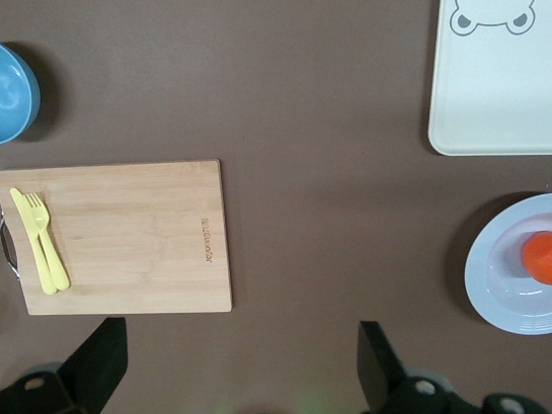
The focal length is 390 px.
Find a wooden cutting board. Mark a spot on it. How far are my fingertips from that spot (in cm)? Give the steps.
Where the fingertips would meet: at (242, 343), depth ≈ 16.4 cm
Wooden cutting board: at (139, 233), depth ≈ 58.0 cm
Forward = object depth - fingertip depth = 58.0 - 16.4 = 41.6 cm
Right of the fingertips ≈ -17.9 cm
Down from the fingertips ≈ -0.5 cm
Straight-line distance = √(forward² + right² + down²) = √(41.6² + (-17.9)² + (-0.5)²) = 45.3 cm
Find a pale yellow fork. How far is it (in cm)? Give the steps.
Position in the image: (40, 213)
Opposite edges: (33, 194), (65, 289)
Span in pixels = √((65 - 33)² + (289 - 194)²) = 100 px
Physical span ≈ 15.3 cm
Distance = focal length · physical span / span in pixels = 390 · 15.3 / 100 = 59.7 cm
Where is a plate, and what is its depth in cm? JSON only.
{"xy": [518, 304], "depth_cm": 58.3}
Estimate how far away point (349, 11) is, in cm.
49.9
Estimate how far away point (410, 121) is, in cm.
53.4
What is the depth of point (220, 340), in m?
0.640
